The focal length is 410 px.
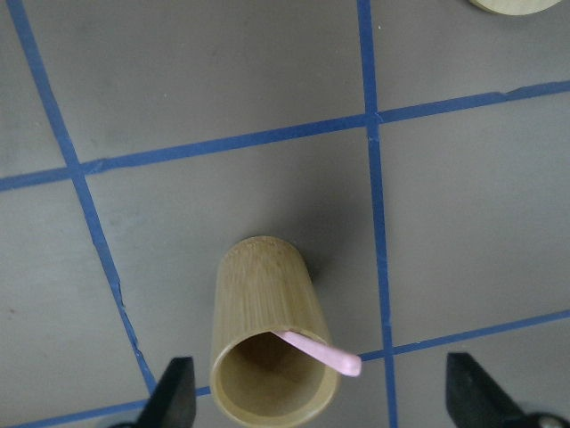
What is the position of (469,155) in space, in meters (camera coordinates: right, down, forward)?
(0.154, -0.048, 0.352)

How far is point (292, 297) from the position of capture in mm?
276

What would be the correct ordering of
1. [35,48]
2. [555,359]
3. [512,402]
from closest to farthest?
[512,402] → [35,48] → [555,359]

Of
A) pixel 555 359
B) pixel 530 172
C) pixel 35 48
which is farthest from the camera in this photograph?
pixel 555 359

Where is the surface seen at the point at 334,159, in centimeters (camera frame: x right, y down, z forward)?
(3.7, -4.3, 33.9)

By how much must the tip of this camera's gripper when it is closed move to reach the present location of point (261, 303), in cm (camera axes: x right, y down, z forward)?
(-2.9, -0.1, 10.6)

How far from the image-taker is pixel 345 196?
1.158 feet

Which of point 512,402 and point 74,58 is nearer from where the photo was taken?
point 512,402

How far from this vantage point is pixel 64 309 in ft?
1.188

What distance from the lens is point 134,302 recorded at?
367 millimetres

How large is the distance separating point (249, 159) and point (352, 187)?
0.090 metres

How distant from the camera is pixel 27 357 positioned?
14.78 inches

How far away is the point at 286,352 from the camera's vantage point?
327mm

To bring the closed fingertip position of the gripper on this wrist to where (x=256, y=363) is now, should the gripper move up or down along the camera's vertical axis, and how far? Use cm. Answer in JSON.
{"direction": "down", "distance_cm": 5.7}

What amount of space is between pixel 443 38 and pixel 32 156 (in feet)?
1.069

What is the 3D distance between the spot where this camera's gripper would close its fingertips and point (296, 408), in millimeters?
139

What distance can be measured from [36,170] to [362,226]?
0.268 m

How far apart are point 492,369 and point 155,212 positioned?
15.30 inches

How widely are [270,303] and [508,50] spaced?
26.9 cm

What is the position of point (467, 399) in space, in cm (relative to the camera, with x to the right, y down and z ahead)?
(5.5, 5.9, 12.8)

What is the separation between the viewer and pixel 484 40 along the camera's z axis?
12.53 inches

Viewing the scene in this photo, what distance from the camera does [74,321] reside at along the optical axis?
36.7 cm

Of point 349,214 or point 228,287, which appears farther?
point 349,214

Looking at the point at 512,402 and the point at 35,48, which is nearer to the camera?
the point at 512,402

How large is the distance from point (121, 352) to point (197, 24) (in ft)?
0.969

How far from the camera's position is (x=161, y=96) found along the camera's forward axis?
1.005 ft

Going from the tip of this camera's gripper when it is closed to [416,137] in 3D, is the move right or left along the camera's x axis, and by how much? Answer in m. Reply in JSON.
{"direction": "right", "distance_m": 0.094}
